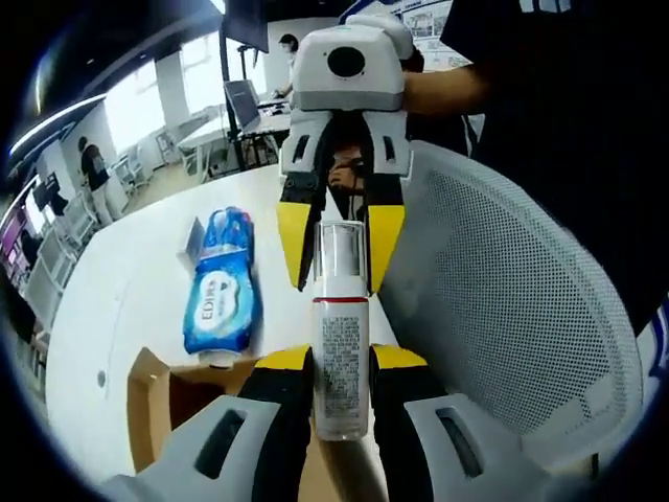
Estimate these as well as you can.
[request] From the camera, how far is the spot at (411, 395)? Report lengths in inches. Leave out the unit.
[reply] 2.4
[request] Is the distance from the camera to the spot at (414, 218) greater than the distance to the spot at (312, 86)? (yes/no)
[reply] Yes.
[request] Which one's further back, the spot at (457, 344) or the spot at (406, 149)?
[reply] spot at (457, 344)
